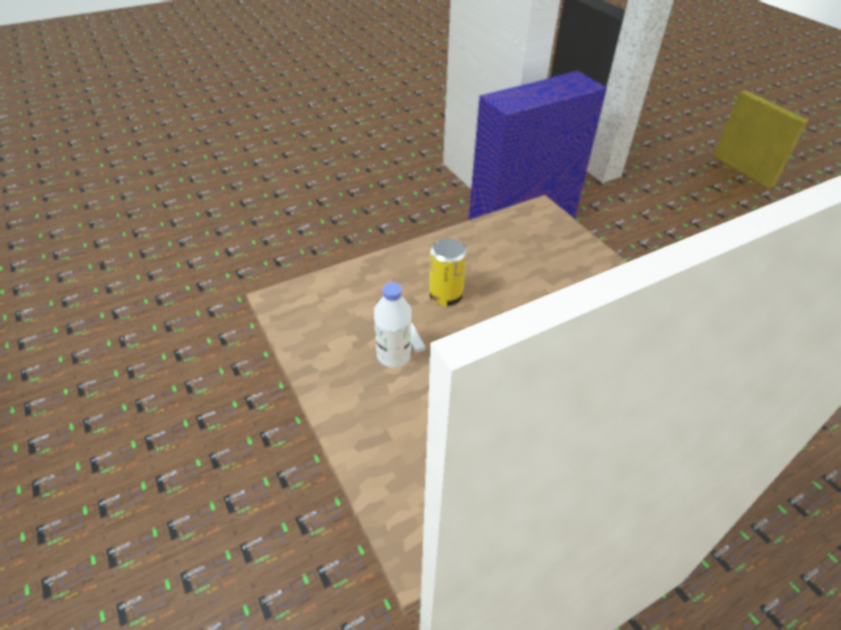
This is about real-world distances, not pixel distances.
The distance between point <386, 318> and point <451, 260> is 182 millimeters.
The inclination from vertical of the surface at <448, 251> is 89°.
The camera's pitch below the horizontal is 45°.
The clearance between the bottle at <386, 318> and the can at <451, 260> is 117 millimeters.
